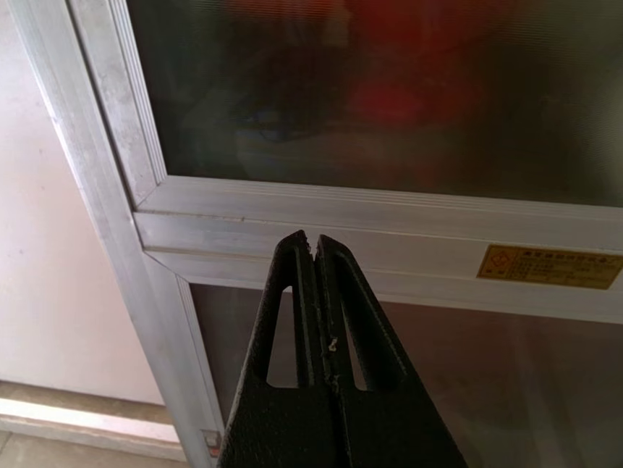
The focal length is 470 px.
Query: Please tell me the depth of the aluminium crossbar as seen from the camera.
Result: Approximately 33.0 centimetres.
Query: Please tell me the depth of the yellow label as seen from the camera.
Result: Approximately 32.9 centimetres.
Query: What is the true 3D distance from the aluminium crossbar to the yellow label?
Result: Somewhere around 9.5 centimetres.
Query: What is the longest dimension of the yellow label?
Result: 9.1 centimetres, roughly.
